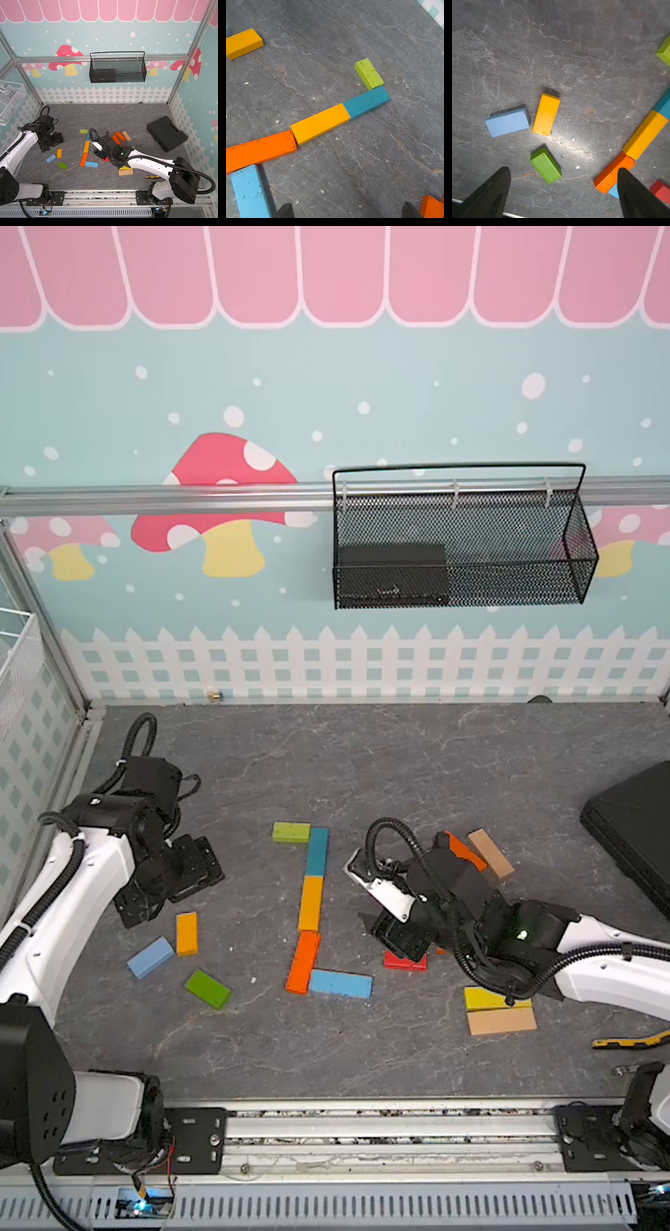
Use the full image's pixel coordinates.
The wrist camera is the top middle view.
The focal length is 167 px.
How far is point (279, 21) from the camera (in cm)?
33.7
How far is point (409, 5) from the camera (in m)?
0.482
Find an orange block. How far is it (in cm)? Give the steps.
Location: (258, 150)
Endpoints: (254, 140), (261, 163)
Span in pixels = sqrt((261 - 254)**2 + (163 - 140)**2) = 24 px
Real span ~ 3.1 cm
Distance from the camera = focal length * real span / span in pixels = 167 * 3.1 / 24 = 21.6 cm
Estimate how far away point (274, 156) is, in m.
0.224
